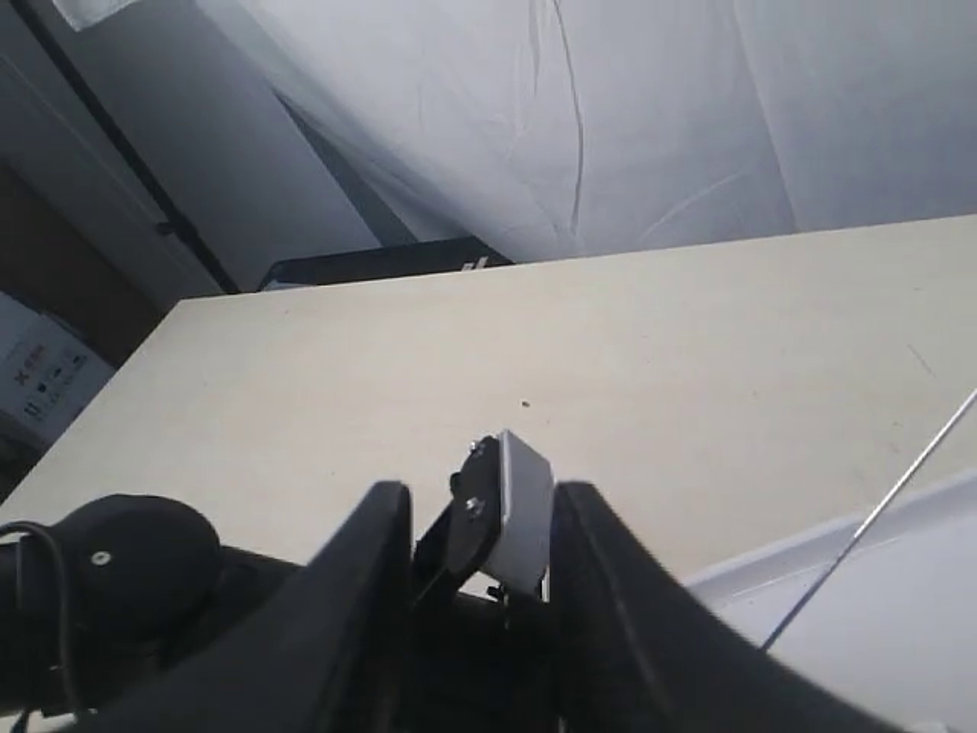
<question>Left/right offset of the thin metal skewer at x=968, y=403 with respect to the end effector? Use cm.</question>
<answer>right: 28.9</answer>
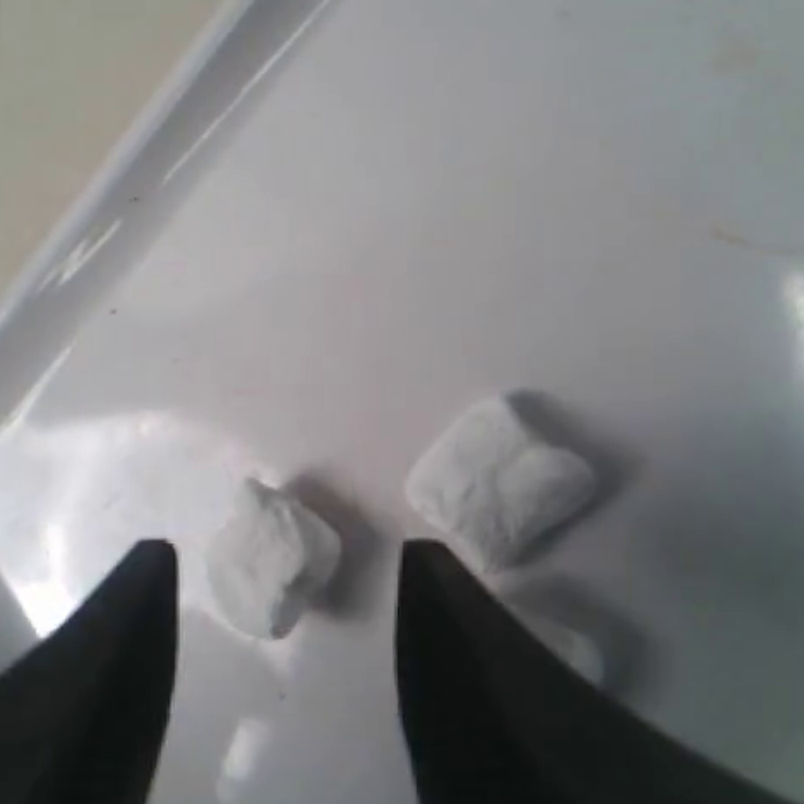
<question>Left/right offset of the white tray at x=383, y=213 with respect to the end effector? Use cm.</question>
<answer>right: 2.1</answer>
